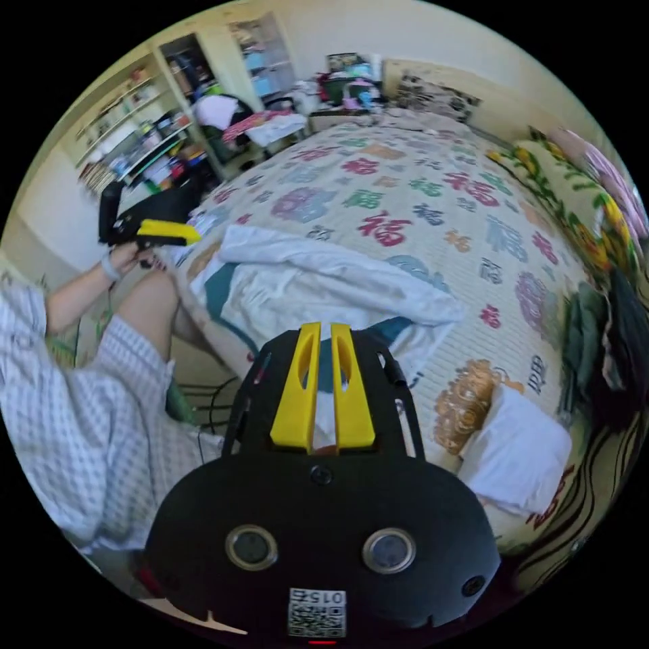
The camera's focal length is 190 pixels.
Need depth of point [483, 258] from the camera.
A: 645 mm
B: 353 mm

B

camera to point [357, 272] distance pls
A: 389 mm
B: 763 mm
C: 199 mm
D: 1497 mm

A

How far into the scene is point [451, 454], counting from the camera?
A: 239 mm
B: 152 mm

A

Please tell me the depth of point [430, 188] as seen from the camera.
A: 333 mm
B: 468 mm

B

